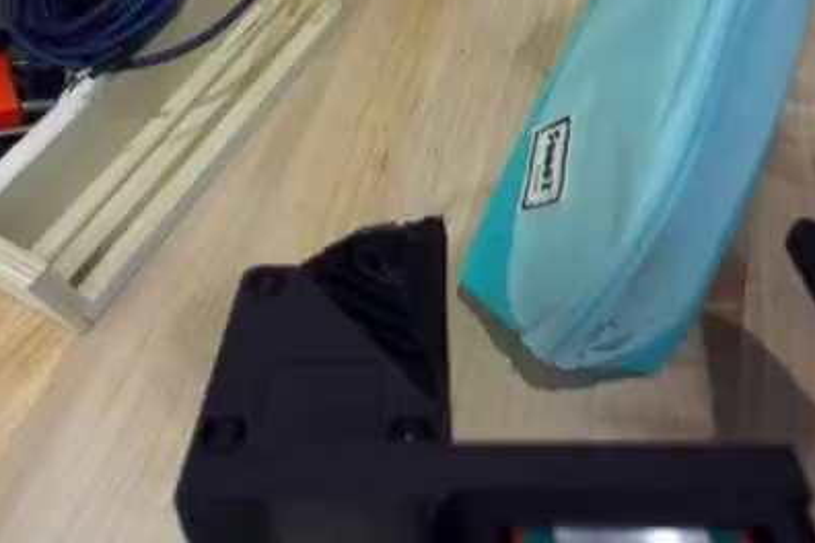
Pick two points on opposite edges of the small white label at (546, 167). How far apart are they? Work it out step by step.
Actual size ~ 2.7 cm
Edge pixels: (541, 206), (552, 123)
Size in the image = sqrt((552 - 541)**2 + (206 - 123)**2) = 84 px
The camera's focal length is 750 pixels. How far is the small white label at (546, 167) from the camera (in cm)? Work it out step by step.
Distance = focal length * actual size / size in the image = 750 * 2.7 / 84 = 24.1 cm
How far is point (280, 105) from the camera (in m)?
0.321
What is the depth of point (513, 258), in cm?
23.4
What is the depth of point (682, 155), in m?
0.199
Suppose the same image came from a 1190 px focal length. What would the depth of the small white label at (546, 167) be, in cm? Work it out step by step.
Distance = focal length * actual size / size in the image = 1190 * 2.7 / 84 = 38.2 cm
